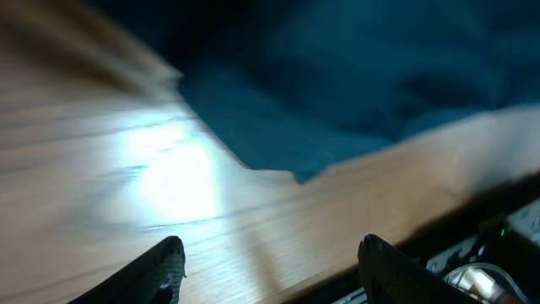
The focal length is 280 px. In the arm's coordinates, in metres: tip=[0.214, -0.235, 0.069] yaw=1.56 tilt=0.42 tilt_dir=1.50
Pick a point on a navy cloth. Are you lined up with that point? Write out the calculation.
Navy cloth: at (326, 77)
Spot straight below the gripper: (214, 151)
Gap right in the image ≈ 0.072 m
Gap up in the image ≈ 0.038 m
Image right, in the arm's axes = (cos(yaw), sin(yaw)) = (cos(1.56), sin(1.56)) = (0.011, 1.000)
Image up, in the arm's axes = (-sin(yaw), cos(yaw)) = (-1.000, 0.011)
Move = gap right * image right + gap up * image up = 0.072 * (0.011, 1.000) + 0.038 * (-1.000, 0.011) = (-0.037, 0.072) m
Goal = tip + move = (0.214, -0.235) + (-0.037, 0.072) = (0.177, -0.163) m
Length of the move = sqrt((-0.037)^2 + 0.072^2) = 0.081 m
Lined up (within 0.02 m)? 0.081 >= 0.02, so no
